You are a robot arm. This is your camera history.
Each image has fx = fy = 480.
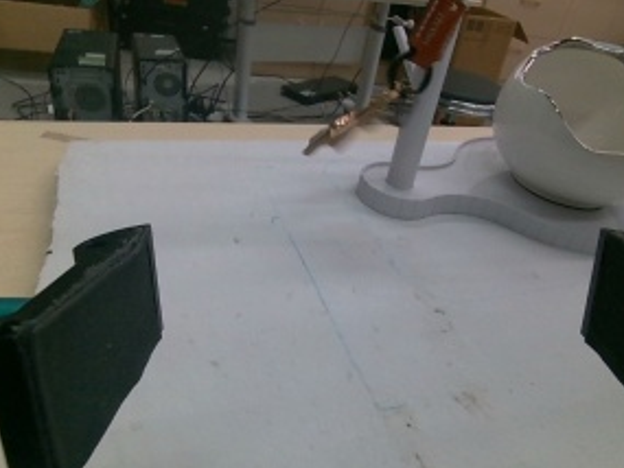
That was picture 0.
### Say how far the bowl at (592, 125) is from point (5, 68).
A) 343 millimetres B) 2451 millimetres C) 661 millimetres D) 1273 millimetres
B

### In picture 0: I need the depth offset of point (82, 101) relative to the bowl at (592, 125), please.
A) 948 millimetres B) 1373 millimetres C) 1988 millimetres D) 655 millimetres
A

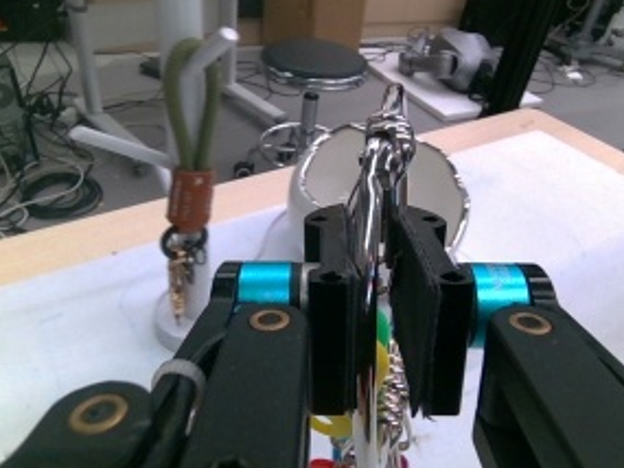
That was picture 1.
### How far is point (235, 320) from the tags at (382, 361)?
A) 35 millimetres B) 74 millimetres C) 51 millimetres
A

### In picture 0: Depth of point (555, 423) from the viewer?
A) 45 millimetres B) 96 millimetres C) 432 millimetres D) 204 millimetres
D

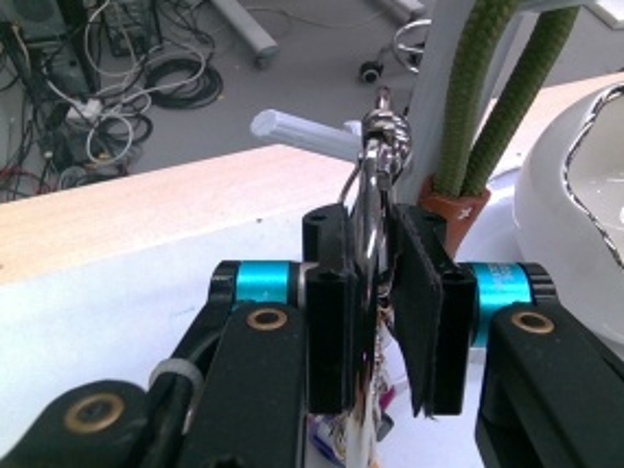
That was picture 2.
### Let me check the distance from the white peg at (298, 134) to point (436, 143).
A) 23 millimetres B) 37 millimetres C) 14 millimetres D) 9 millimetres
B

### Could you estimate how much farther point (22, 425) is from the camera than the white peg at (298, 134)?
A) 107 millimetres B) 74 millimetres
A

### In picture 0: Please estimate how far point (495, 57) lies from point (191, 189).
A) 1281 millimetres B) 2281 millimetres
B

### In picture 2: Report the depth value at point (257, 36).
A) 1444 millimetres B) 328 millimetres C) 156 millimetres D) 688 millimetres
A

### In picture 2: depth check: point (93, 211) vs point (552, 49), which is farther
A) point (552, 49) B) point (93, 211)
B

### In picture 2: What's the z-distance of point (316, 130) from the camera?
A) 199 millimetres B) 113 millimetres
B

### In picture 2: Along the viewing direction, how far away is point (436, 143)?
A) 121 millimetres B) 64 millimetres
A

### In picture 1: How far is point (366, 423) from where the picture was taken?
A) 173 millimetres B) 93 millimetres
B

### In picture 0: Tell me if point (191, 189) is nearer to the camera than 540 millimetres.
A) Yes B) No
A

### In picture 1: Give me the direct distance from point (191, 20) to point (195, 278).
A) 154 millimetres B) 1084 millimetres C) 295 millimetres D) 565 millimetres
A

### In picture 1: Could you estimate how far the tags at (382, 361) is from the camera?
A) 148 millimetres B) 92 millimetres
B

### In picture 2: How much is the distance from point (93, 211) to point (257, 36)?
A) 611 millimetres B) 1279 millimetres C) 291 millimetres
B

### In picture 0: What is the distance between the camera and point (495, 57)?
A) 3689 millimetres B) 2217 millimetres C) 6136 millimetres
B

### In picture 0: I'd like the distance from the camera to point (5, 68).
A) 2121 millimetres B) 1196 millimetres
A

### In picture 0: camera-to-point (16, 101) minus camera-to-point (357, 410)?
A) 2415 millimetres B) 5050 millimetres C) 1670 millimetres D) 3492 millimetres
C

